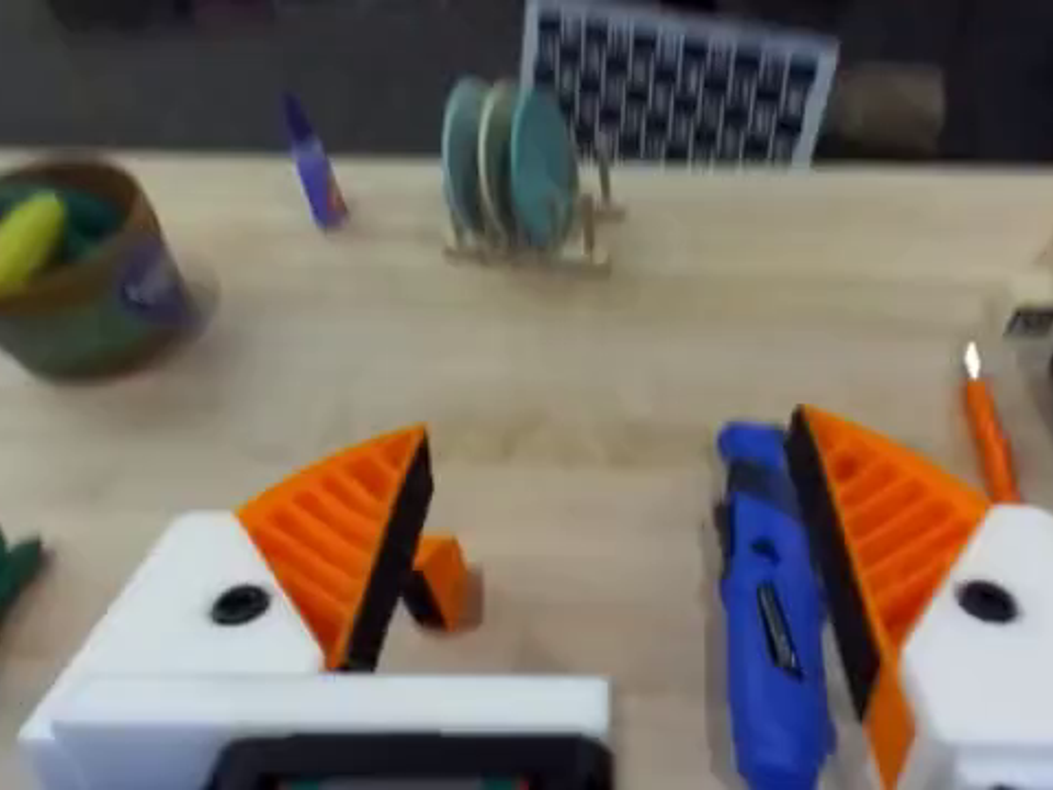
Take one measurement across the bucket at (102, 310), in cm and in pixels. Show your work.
True size ≈ 15.4 cm
Edges: (6, 173), (90, 375)
Size in pixels = √((90 − 6)² + (375 − 173)²) = 219 px
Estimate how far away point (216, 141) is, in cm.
237.1
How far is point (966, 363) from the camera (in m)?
0.55
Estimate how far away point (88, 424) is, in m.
0.53
